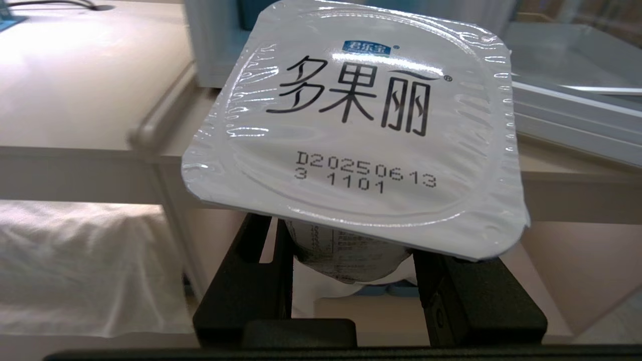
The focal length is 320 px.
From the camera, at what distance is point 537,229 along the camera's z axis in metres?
0.89

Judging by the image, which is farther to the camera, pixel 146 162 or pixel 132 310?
pixel 132 310

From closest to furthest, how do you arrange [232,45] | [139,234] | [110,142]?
[110,142] → [232,45] → [139,234]

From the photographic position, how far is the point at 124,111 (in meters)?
0.45

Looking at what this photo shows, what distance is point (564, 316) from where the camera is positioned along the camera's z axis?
793 millimetres

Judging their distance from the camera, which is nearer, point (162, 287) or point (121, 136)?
point (121, 136)

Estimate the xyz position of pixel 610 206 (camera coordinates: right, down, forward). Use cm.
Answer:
(39.8, 3.4, 45.1)

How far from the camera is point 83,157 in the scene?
0.40m

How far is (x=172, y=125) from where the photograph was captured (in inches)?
17.00

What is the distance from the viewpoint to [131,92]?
499mm

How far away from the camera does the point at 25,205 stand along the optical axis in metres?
0.71

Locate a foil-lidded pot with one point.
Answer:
[361, 125]

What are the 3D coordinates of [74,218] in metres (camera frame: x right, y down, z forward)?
(-0.531, 0.079, 0.699)

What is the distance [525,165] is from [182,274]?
2.300 feet

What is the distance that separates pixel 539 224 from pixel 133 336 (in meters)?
1.05

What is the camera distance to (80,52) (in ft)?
1.99

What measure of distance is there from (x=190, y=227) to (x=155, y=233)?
0.743 feet

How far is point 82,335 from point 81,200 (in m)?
0.47
